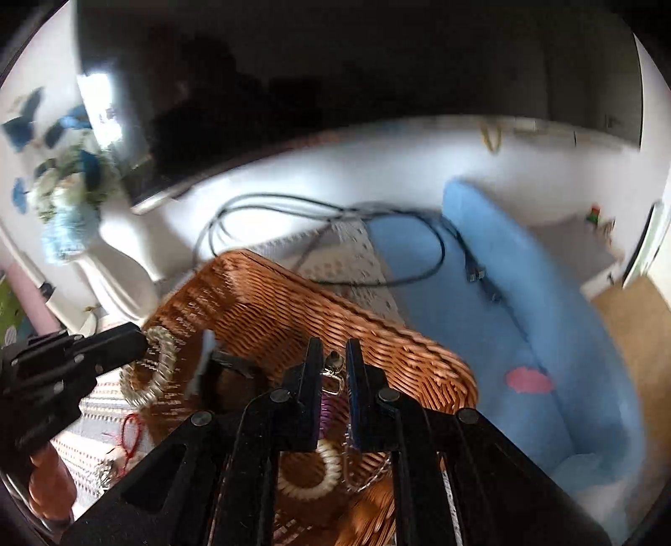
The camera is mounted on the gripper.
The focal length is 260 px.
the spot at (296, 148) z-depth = 20.4 centimeters
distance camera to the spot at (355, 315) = 18.9 centimeters
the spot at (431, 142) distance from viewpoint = 31.5 centimeters
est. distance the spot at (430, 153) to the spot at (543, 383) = 32.8 centimeters
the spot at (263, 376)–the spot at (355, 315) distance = 8.7 centimeters
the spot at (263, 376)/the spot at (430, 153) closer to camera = The spot at (263, 376)
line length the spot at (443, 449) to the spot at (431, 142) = 37.0 centimeters
